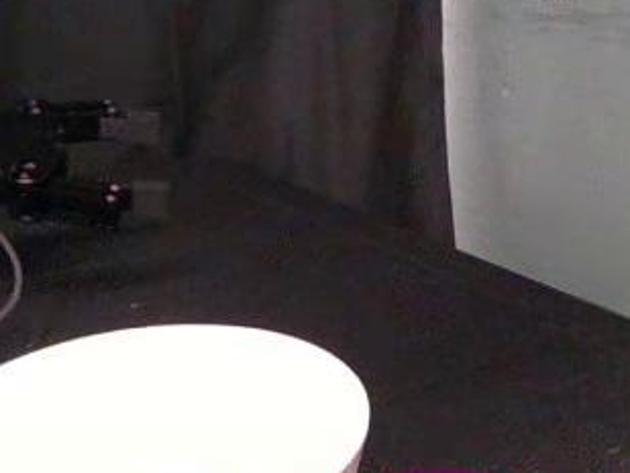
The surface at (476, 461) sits 35.8 cm from the camera.
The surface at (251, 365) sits 29.7 cm from the camera.
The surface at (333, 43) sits 97.3 cm from the camera.
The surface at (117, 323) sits 51.1 cm from the camera.
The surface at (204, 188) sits 81.2 cm from the camera.
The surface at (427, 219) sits 92.7 cm from the camera.
